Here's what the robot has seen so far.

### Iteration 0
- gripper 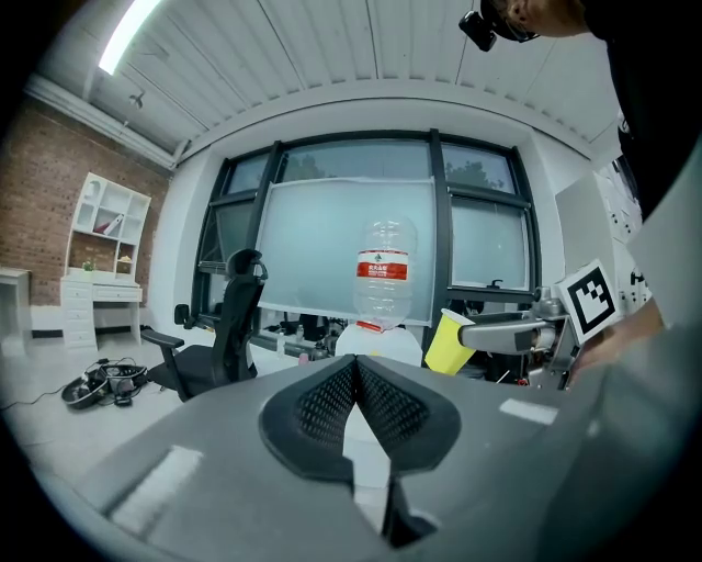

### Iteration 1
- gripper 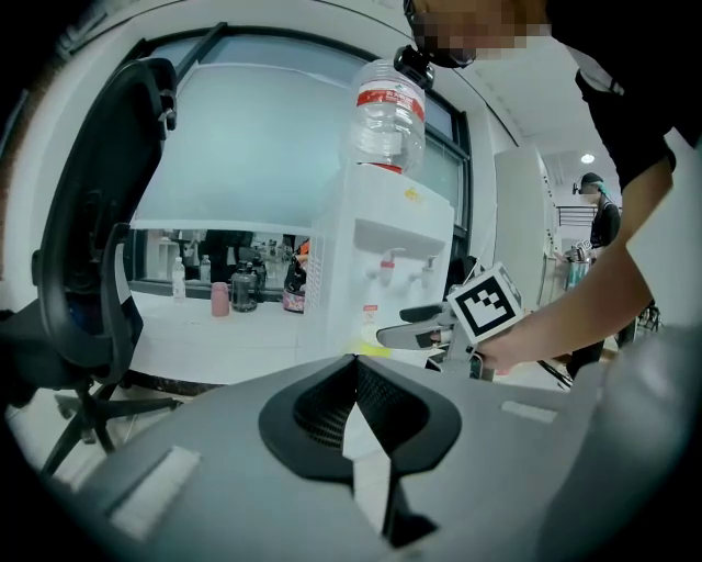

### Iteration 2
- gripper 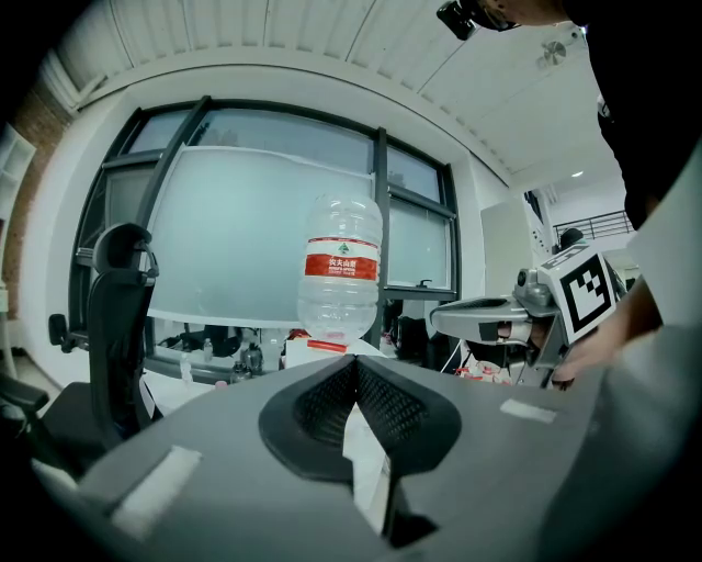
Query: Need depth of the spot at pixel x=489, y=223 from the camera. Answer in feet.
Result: 3.8 feet
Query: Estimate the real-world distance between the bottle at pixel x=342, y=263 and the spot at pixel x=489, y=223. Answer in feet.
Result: 4.9 feet
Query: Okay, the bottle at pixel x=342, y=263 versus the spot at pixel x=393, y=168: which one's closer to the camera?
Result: the bottle at pixel x=342, y=263
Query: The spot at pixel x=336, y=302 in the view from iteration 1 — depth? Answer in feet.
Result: 0.9 feet
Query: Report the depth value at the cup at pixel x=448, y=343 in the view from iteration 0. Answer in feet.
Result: 0.6 feet
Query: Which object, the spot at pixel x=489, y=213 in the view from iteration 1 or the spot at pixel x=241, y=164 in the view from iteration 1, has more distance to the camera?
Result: the spot at pixel x=489, y=213 in the view from iteration 1
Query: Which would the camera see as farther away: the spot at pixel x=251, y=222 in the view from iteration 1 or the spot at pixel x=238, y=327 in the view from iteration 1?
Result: the spot at pixel x=251, y=222 in the view from iteration 1
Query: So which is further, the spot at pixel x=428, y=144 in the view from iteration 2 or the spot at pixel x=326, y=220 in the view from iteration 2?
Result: the spot at pixel x=428, y=144 in the view from iteration 2
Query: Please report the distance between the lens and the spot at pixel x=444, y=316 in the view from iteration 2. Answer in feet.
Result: 0.5 feet
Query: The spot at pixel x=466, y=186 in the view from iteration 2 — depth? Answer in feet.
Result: 4.4 feet
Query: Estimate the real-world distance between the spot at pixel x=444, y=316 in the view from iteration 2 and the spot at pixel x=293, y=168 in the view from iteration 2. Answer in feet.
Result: 4.2 feet
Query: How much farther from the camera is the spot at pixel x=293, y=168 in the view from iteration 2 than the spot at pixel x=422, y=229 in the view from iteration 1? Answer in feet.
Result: 2.3 feet
